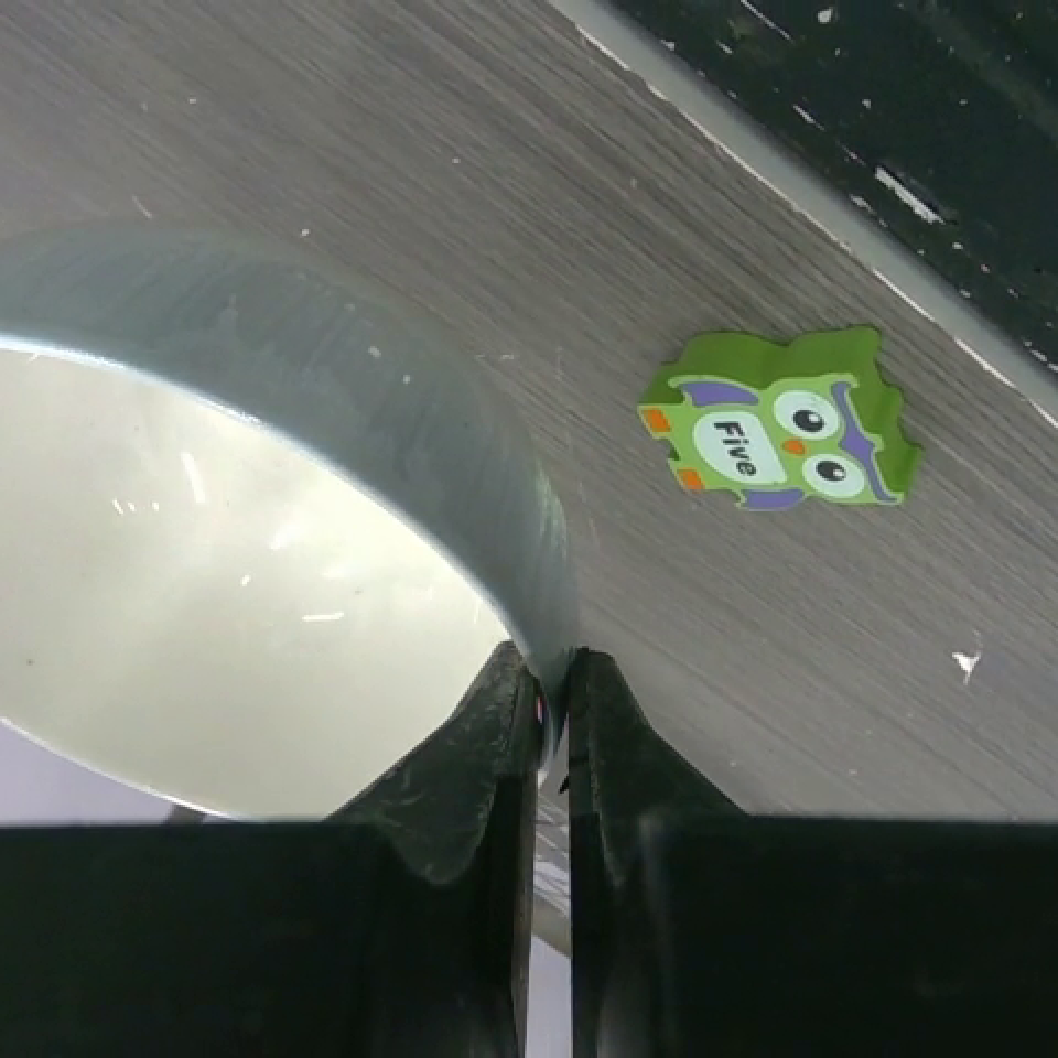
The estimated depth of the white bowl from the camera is 18.3 centimetres.
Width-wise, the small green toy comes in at 7.0 centimetres.
